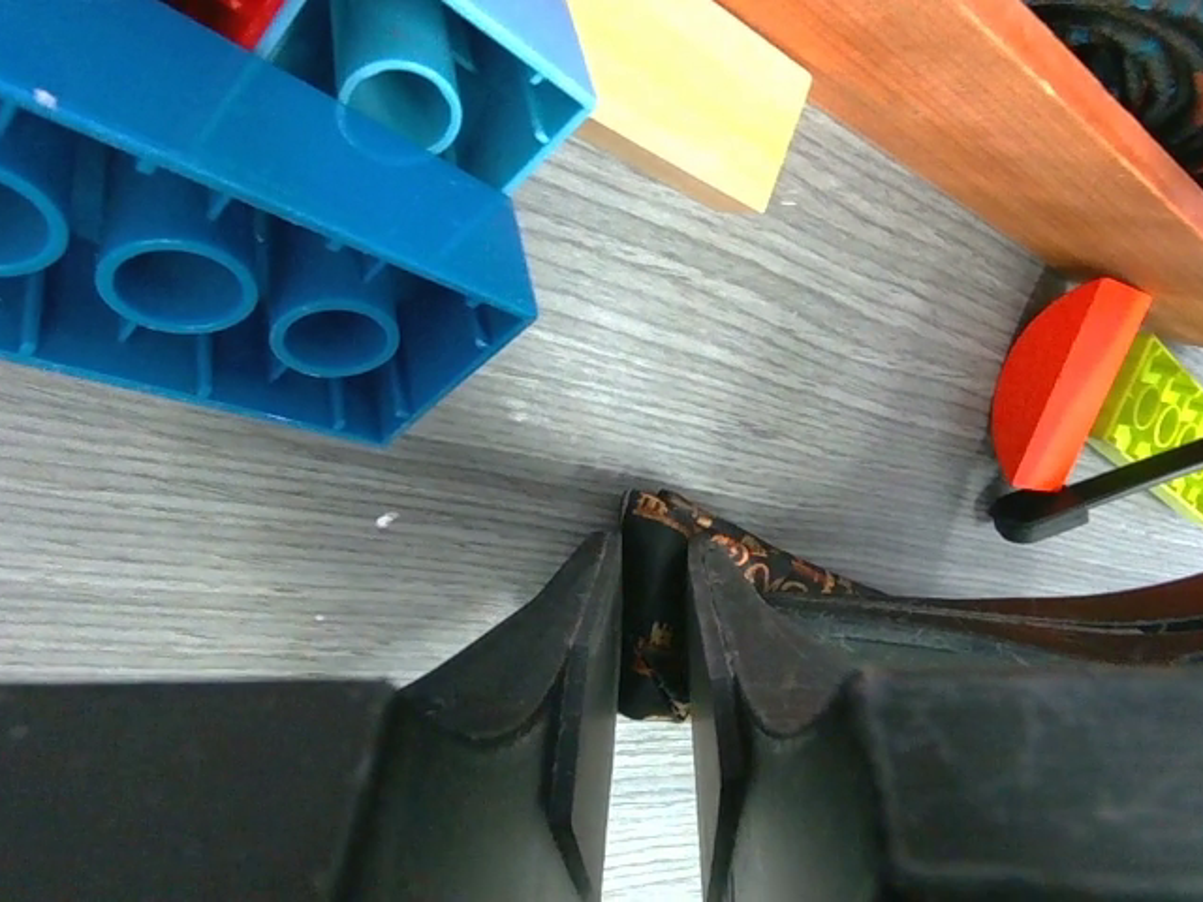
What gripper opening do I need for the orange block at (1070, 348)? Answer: Approx. 28 mm
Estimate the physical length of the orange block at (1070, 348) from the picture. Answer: Approx. 53 mm
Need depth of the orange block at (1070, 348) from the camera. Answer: Approx. 194 mm
